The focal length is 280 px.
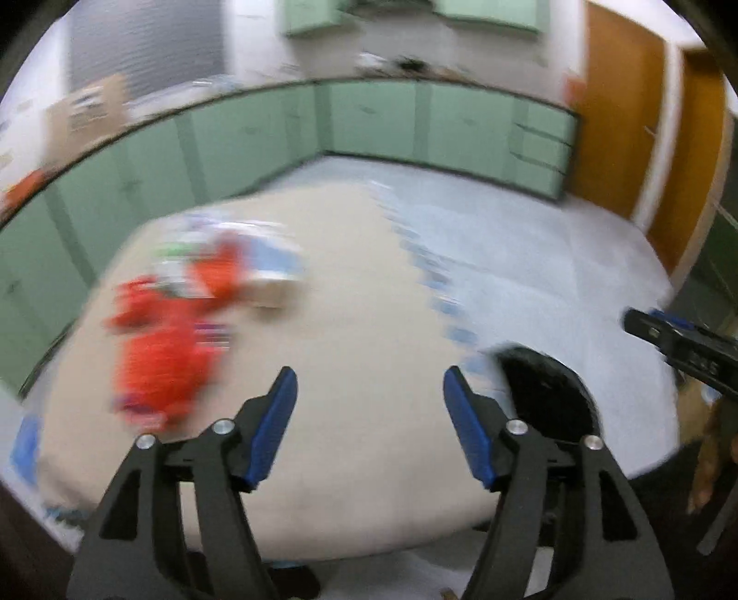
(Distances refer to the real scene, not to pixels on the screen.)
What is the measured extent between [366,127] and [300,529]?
2.549 m

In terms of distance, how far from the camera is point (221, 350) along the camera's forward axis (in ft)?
0.824

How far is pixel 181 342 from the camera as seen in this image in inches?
8.20

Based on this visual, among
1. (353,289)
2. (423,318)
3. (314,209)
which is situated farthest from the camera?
(314,209)

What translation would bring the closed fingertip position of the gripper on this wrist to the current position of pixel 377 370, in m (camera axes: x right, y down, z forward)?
(0.007, 0.023, 0.109)

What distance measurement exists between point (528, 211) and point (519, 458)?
201.5cm

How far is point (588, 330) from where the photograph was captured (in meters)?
0.909

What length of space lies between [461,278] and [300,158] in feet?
6.063

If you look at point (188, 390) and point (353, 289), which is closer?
point (188, 390)

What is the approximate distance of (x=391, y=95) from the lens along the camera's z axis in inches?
70.85

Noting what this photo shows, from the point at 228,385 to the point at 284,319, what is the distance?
90 millimetres

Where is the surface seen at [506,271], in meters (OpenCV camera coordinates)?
(0.612, -0.140, 1.169)

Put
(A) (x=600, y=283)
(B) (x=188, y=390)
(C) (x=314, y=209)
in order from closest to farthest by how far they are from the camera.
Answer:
1. (B) (x=188, y=390)
2. (C) (x=314, y=209)
3. (A) (x=600, y=283)

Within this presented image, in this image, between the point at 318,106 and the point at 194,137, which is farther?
the point at 318,106

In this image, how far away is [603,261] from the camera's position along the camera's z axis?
1269 millimetres

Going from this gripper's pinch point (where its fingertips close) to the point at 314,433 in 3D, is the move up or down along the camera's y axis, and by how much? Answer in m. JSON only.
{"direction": "down", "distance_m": 0.065}

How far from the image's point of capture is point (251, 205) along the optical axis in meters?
0.489

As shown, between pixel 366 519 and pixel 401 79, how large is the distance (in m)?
2.421

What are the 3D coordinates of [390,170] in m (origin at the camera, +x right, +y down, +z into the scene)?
(0.160, -1.075, 2.120)

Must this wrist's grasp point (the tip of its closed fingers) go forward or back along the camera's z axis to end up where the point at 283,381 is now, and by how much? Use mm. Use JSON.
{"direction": "back", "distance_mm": 30}

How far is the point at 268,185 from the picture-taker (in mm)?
1959

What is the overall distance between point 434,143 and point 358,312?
2.139 metres

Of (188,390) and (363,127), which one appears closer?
(188,390)

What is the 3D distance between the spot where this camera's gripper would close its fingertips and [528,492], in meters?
0.090

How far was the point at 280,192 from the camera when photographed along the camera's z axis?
1.717ft

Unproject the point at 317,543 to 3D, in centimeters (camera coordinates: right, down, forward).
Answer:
(-3.7, 16.6, 14.0)

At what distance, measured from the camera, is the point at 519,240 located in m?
1.366
